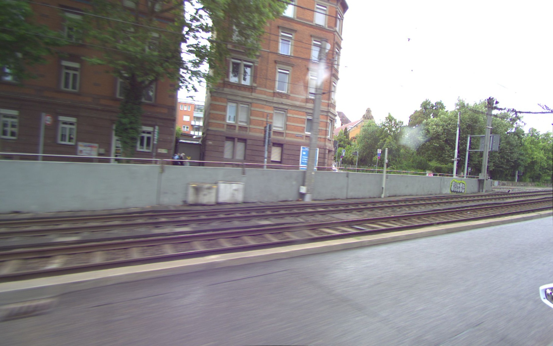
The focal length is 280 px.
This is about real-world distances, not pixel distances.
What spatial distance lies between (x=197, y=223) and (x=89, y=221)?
3.24 meters

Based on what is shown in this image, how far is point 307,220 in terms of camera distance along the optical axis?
30.6 ft

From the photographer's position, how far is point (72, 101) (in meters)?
20.8

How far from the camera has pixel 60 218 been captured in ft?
26.8

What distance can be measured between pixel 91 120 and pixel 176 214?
650 inches

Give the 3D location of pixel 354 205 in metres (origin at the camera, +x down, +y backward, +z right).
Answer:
(1.24, -11.97, 3.19)

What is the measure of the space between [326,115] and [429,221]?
19.9 meters

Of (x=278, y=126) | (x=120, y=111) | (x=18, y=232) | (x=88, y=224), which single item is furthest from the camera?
(x=278, y=126)

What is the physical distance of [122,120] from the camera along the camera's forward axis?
1714 centimetres

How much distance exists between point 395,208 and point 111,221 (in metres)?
11.2

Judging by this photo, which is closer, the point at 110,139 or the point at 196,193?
the point at 196,193

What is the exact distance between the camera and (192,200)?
37.4 ft

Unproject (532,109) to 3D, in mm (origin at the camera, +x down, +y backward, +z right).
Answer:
(-5068, -22879, 20506)

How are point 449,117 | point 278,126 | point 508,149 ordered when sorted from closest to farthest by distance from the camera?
point 278,126, point 449,117, point 508,149

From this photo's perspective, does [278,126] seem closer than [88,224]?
No

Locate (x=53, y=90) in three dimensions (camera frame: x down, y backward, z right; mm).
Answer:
(-5880, -20452, -16225)

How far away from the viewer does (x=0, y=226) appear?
745 centimetres

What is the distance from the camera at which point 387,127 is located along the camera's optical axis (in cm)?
4807

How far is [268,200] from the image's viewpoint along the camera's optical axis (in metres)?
13.2

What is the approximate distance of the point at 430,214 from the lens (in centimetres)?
1172

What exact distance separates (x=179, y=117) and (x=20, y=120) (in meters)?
60.5

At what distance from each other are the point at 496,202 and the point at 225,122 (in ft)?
65.3

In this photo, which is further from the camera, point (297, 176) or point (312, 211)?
point (297, 176)
